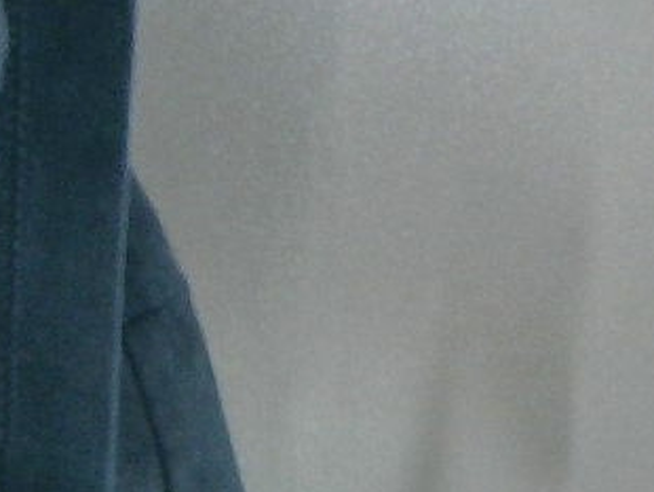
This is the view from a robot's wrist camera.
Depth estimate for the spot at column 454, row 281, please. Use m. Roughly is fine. 0.20 m
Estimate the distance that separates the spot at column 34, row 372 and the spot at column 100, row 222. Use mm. 27 mm
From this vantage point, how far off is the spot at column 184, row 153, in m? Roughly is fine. 0.19 m
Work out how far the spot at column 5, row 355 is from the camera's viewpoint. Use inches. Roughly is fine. 7 in
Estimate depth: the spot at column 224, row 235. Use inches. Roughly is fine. 7 in
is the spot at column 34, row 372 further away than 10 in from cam nope
